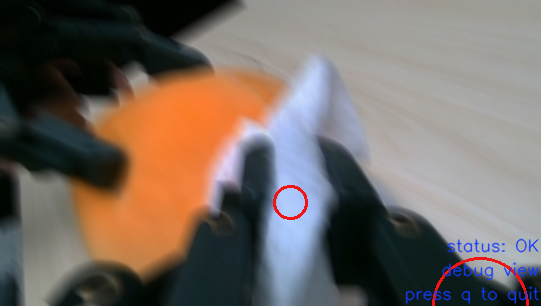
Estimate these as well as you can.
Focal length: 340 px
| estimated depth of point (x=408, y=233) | 6.6 cm. |
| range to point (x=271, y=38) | 38.5 cm. |
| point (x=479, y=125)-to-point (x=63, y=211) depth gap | 7.2 cm. |
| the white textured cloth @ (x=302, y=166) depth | 8.4 cm. |
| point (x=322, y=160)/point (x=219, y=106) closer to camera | Point (x=322, y=160). |
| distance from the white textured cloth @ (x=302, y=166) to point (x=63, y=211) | 26.6 cm. |
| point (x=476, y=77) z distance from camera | 23.3 cm. |
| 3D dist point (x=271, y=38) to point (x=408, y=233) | 35.2 cm. |
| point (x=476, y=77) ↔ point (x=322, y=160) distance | 19.5 cm. |
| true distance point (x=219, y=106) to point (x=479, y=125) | 16.2 cm. |
